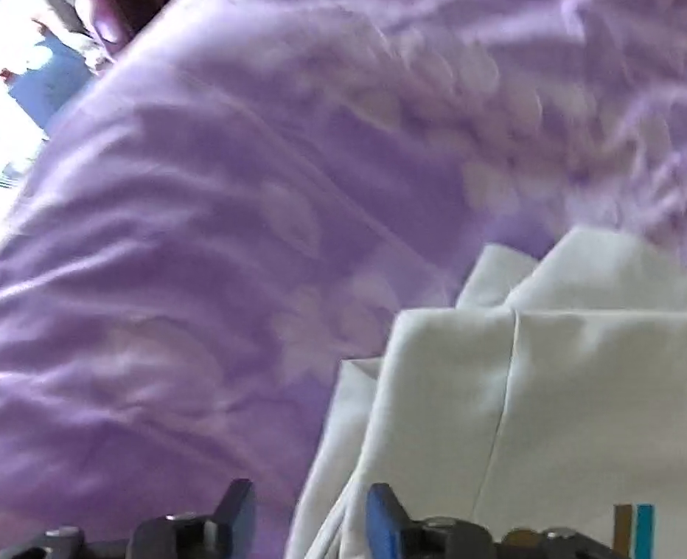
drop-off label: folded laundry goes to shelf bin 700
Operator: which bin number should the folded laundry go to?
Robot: it should go to shelf bin 700.
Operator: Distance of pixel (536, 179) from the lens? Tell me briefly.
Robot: Roughly 265 mm from the viewpoint.
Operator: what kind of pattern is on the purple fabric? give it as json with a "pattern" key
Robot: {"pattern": "floral"}
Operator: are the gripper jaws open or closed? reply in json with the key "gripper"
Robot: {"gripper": "open"}
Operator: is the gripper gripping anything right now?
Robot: no, there's nothing gripped between its jaws.
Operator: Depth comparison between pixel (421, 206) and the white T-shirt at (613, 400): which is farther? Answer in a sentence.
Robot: Pixel (421, 206) is further away.
